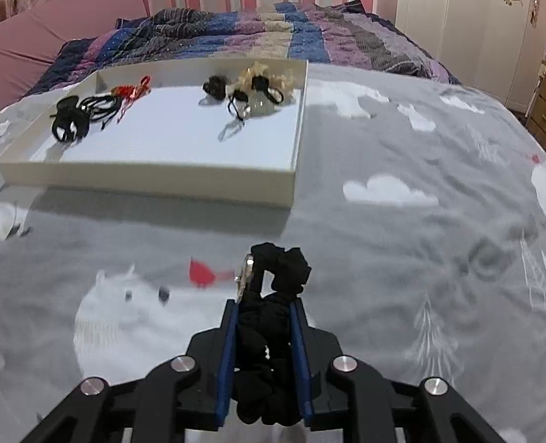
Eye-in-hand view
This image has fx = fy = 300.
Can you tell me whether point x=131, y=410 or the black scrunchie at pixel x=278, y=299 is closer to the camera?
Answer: Point x=131, y=410
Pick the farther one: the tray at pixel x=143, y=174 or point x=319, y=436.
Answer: The tray at pixel x=143, y=174
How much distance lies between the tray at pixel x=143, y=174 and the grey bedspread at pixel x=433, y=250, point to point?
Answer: 22.0 cm
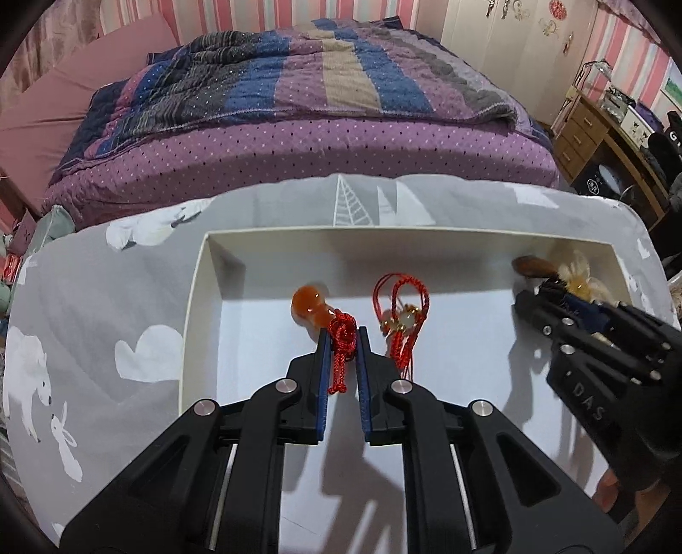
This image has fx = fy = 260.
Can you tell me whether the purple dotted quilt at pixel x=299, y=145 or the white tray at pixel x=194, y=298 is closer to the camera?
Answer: The white tray
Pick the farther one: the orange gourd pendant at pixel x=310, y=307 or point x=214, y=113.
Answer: Point x=214, y=113
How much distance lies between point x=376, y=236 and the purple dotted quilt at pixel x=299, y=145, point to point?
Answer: 63.7 cm
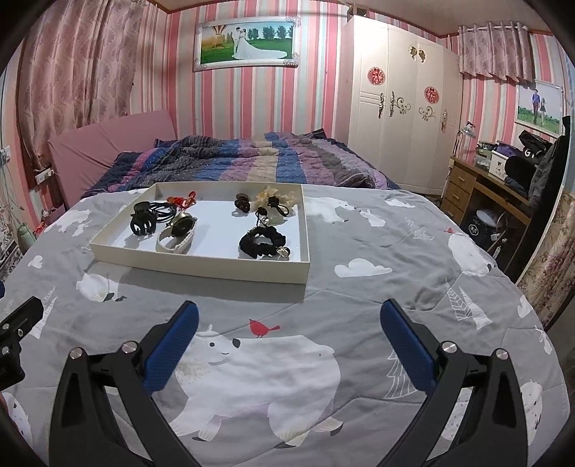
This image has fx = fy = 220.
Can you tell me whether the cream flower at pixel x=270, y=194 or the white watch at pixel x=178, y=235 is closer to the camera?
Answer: The white watch
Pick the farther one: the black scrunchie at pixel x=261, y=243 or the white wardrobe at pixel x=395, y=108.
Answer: The white wardrobe
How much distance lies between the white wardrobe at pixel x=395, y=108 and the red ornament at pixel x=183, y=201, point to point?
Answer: 250.9 cm
